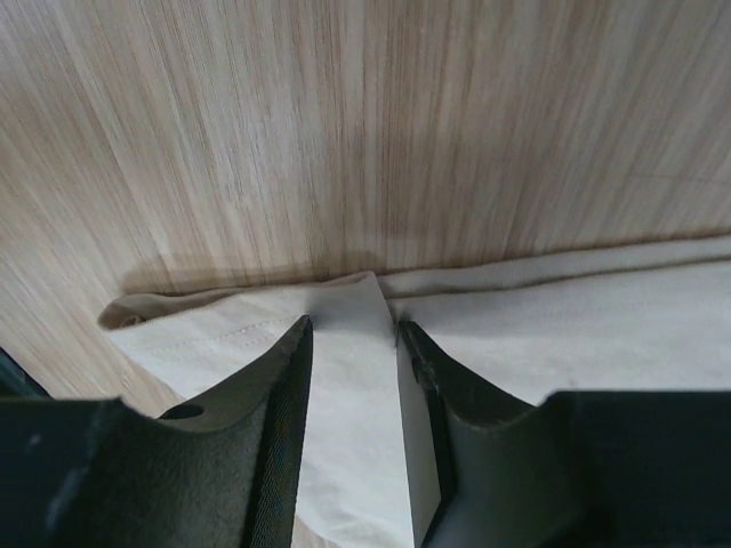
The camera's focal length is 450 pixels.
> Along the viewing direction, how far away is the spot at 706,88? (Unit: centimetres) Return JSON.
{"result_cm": 9.1}
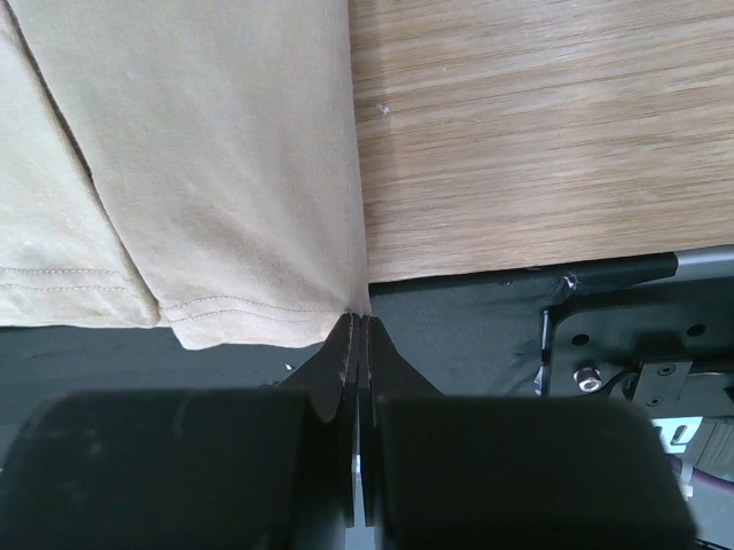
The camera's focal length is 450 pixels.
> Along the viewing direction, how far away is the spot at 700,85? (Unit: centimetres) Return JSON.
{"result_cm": 12.0}
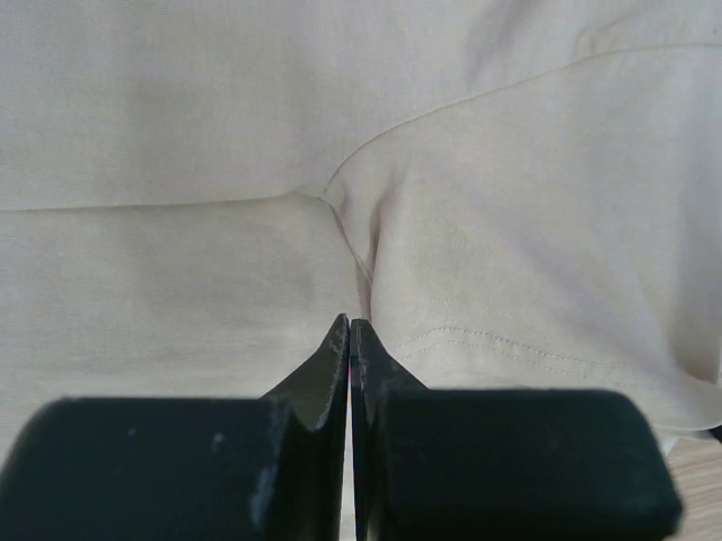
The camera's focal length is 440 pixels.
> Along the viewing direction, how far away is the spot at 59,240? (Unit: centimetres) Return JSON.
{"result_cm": 15.0}
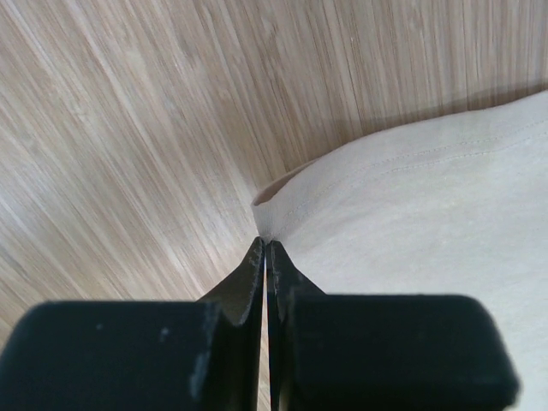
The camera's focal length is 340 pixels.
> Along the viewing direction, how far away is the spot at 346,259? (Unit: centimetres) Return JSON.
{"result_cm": 19.1}
